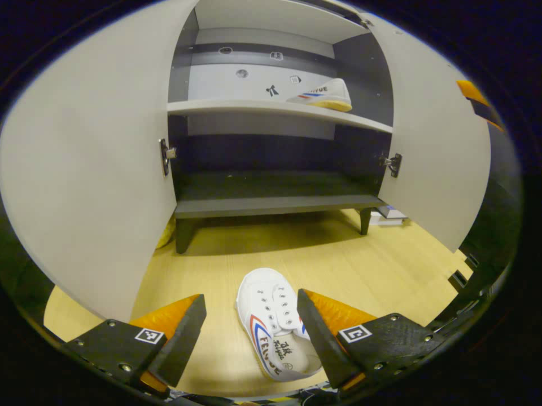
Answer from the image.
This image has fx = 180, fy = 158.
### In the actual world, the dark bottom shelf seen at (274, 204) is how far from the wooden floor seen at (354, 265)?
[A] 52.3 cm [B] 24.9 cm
[B]

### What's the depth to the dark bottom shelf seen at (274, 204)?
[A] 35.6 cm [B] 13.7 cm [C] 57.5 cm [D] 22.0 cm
[A]

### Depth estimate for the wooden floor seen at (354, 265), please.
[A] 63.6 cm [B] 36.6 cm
[B]

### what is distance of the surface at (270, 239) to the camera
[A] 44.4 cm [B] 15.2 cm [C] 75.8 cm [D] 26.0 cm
[A]

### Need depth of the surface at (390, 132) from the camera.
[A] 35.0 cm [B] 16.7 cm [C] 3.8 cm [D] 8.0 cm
[A]

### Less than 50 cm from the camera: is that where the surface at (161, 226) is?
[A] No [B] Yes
[B]

